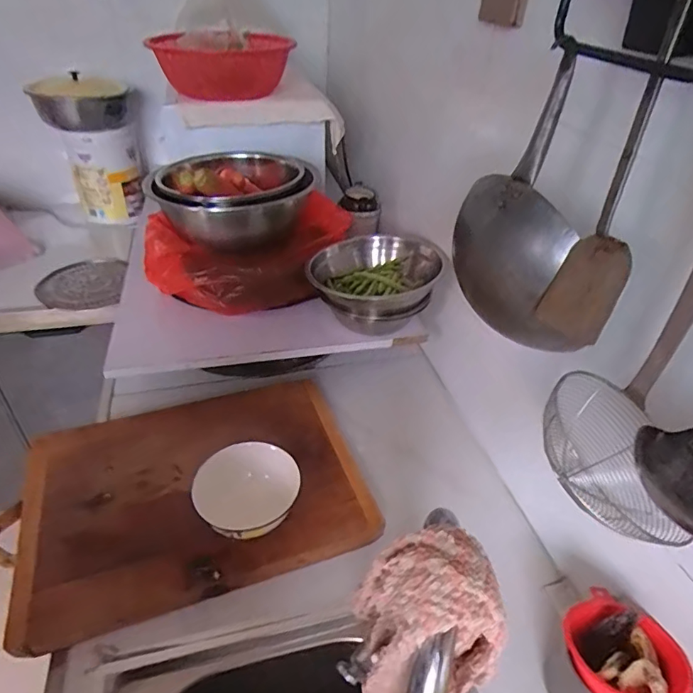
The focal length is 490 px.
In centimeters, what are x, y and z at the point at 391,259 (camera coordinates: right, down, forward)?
(8.2, -15.8, 89.1)

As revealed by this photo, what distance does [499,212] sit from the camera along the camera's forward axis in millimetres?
465

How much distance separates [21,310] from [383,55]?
3.672 ft

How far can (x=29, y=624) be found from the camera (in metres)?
0.520

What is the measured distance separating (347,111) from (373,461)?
1.028 m

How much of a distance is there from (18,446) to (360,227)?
107.5 cm

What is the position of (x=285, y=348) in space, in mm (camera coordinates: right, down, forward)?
(-102, 3, 818)

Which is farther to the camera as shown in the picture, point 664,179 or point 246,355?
point 246,355

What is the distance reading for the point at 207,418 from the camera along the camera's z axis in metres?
0.766

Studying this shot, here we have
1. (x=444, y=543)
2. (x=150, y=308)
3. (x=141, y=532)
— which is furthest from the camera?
(x=150, y=308)

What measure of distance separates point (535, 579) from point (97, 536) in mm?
553

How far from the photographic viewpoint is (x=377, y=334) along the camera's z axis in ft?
2.712

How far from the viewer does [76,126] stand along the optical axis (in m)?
1.210

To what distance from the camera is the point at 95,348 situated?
1.161 m

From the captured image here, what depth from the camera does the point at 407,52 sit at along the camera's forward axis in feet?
4.527

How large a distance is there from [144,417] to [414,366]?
1.551ft

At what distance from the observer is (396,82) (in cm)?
143.2

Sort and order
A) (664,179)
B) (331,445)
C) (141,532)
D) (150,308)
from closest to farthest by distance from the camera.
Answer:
(664,179)
(141,532)
(331,445)
(150,308)

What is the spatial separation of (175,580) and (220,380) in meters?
0.382

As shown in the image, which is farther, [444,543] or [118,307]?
[118,307]

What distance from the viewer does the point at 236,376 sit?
2.913ft

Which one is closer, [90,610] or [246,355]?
[90,610]

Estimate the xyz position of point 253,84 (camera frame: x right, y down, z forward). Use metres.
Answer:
(-0.177, -0.497, 0.934)
